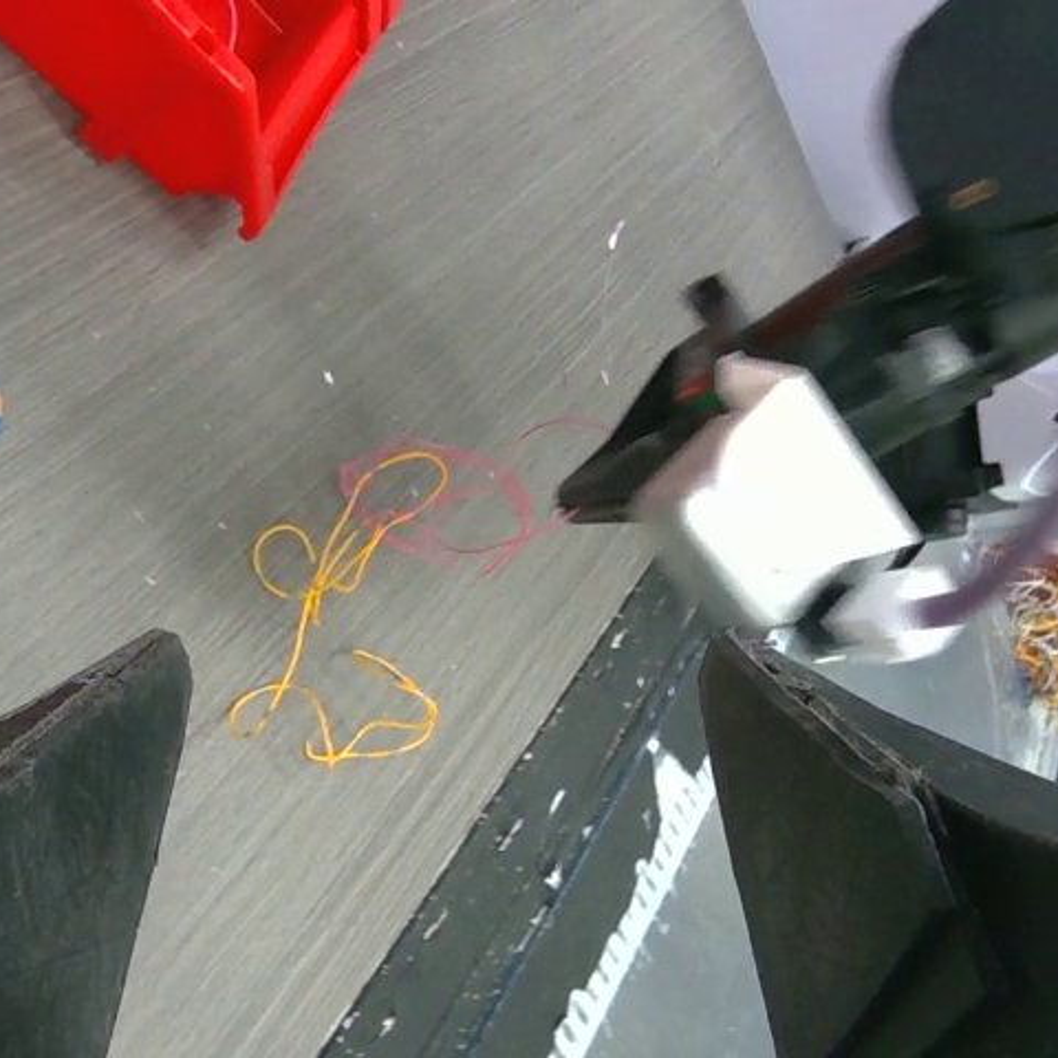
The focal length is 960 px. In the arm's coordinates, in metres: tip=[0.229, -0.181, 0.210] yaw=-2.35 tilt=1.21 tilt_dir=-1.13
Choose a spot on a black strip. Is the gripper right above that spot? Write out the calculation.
Black strip: pixel (499, 946)
Spot straight below the gripper: (18, 687)
Error right in the image ≈ 0.213 m
Error up in the image ≈ -0.106 m
Image right, in the arm's axes = (cos(yaw), sin(yaw)) = (cos(-2.35), sin(-2.35)) = (-0.703, -0.711)
Image up, in the arm's axes = (-sin(yaw), cos(yaw)) = (0.711, -0.703)
Move = error right × image right + error up × image up = 0.213 × (-0.703, -0.711) + (-0.106) × (0.711, -0.703) = (-0.225, -0.077) m
New position = tip + move = (0.229, -0.181) + (-0.225, -0.077) = (0.004, -0.258) m
Length of the move = √((-0.225)² + (-0.077)²) = 0.238 m
Lined up (within 0.02 m)? 0.238 ≥ 0.02, so no
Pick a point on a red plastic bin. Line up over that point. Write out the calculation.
Red plastic bin: pixel (199, 82)
Spot straight below the gripper: (18, 687)
Error right in the image ≈ 0.011 m
Error up in the image ≈ 0.177 m
Image right, in the arm's axes = (cos(yaw), sin(yaw)) = (cos(-2.35), sin(-2.35)) = (-0.703, -0.711)
Image up, in the arm's axes = (-sin(yaw), cos(yaw)) = (0.711, -0.703)
Move = error right × image right + error up × image up = 0.011 × (-0.703, -0.711) + 0.177 × (0.711, -0.703) = (0.118, -0.132) m
New position = tip + move = (0.229, -0.181) + (0.118, -0.132) = (0.347, -0.313) m
Length of the move = √(0.118² + (-0.132)²) = 0.177 m
Lined up already (within 0.02 m)? 0.177 ≥ 0.02, so no
